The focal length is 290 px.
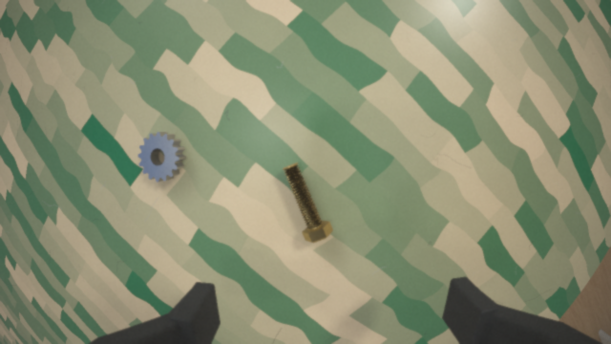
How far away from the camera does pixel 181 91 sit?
0.14 m

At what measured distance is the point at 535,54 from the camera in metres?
0.12

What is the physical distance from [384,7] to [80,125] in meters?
0.19

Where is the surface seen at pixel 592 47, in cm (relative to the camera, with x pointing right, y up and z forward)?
(21.0, 9.1, 12.0)

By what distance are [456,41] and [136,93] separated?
17.6cm

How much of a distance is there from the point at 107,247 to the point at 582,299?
2038 millimetres

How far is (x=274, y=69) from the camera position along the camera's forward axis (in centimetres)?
13.3

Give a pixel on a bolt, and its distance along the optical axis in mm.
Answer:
(307,206), 131 mm

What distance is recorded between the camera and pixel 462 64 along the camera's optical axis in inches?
5.05

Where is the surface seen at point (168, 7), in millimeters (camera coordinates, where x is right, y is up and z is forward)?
(-77, 92, 130)

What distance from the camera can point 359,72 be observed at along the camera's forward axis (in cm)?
13.1

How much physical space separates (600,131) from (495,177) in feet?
0.37

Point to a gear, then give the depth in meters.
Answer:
(154, 160), 0.135 meters

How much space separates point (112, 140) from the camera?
0.14m

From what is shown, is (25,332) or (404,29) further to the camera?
(25,332)

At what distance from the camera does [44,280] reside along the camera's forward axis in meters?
0.16

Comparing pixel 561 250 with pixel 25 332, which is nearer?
pixel 561 250

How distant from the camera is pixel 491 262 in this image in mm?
140
